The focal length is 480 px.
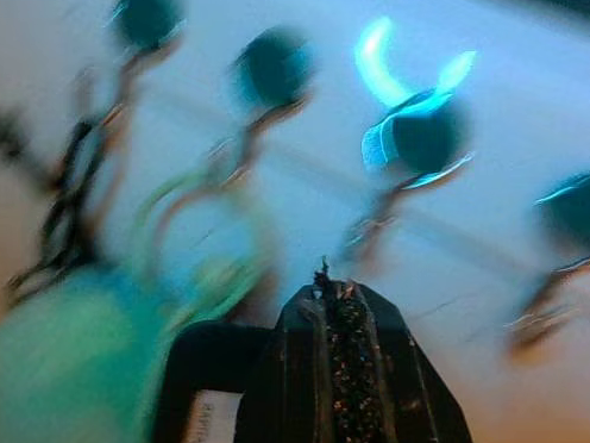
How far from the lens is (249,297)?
0.13 m

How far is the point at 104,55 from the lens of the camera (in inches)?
5.75

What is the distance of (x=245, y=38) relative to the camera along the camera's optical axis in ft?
0.43

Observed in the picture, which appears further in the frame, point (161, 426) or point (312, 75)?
point (312, 75)

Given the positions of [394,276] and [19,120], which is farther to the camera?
[19,120]

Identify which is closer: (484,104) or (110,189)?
(484,104)

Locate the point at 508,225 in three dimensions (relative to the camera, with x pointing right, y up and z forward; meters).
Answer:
(0.050, -0.001, 0.113)

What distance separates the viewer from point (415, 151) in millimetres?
119

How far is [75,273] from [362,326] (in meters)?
0.10

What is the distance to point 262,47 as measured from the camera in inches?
5.12

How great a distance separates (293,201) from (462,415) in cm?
7.1

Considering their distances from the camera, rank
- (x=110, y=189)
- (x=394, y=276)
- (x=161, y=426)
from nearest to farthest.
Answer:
(x=161, y=426)
(x=394, y=276)
(x=110, y=189)

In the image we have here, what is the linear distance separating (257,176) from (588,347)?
0.296 ft

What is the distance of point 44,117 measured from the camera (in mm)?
152

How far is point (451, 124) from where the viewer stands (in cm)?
11.7

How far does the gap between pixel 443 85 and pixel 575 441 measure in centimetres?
9.0

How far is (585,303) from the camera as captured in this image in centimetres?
10.8

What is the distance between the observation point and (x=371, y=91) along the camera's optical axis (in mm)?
122

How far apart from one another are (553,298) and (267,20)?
0.329 ft

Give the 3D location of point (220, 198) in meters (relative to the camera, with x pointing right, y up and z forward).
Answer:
(-0.021, 0.007, 0.135)

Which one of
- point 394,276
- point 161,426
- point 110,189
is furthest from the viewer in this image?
point 110,189

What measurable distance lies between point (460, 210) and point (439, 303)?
0.02 metres

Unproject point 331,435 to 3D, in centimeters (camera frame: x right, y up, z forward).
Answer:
(0.5, -3.0, 6.7)
